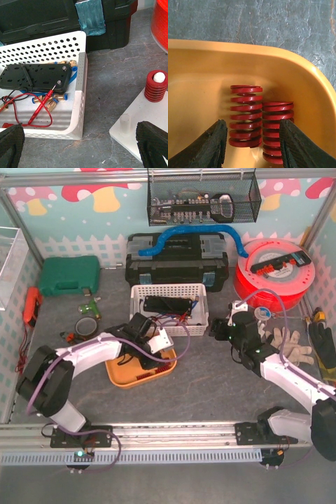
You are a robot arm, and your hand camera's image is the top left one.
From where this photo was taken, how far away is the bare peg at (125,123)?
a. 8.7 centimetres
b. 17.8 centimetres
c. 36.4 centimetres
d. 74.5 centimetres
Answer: b. 17.8 centimetres
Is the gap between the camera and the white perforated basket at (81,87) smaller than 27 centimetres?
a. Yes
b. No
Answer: a. Yes
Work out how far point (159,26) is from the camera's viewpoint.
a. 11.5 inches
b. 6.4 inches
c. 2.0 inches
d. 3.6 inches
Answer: a. 11.5 inches
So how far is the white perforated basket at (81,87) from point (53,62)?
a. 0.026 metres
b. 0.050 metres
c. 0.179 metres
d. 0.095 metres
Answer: c. 0.179 metres
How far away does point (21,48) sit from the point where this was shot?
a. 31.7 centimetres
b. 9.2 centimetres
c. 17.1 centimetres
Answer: a. 31.7 centimetres
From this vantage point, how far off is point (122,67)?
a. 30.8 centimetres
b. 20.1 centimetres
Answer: a. 30.8 centimetres
